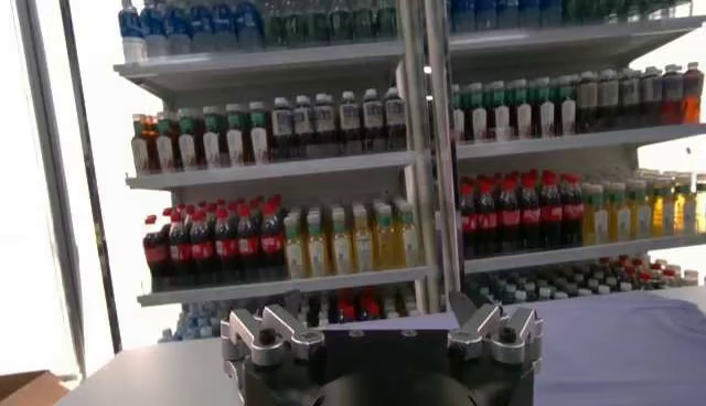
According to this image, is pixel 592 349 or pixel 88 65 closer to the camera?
pixel 592 349

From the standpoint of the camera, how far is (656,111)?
1183mm

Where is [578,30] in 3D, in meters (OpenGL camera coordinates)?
(0.706, 0.558, -1.128)

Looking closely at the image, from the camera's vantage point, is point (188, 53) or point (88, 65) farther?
point (88, 65)

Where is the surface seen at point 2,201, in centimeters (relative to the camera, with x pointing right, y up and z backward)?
(-164.7, 3.5, -169.7)

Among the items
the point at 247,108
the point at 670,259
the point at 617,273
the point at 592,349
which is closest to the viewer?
the point at 592,349

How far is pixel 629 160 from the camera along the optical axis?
59.72 inches

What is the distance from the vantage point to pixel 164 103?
1398 mm

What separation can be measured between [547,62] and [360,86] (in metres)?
0.73

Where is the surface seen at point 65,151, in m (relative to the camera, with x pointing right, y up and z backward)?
(-1.351, 0.268, -1.693)

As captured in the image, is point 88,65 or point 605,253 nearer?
point 605,253

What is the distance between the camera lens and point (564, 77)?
1.18 metres

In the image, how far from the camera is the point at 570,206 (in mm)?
1154

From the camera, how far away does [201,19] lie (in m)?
1.11

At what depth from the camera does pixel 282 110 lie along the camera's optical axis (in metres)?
1.11

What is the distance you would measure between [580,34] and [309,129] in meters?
0.90

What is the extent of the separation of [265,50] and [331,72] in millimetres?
240

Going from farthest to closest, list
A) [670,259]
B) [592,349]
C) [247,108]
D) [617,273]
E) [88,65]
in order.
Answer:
[88,65] → [670,259] → [617,273] → [247,108] → [592,349]

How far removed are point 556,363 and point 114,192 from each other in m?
1.82

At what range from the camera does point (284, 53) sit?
109.7cm

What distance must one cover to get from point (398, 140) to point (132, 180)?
2.701ft

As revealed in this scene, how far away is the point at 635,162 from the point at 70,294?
261.8 cm

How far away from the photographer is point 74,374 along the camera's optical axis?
1795 millimetres
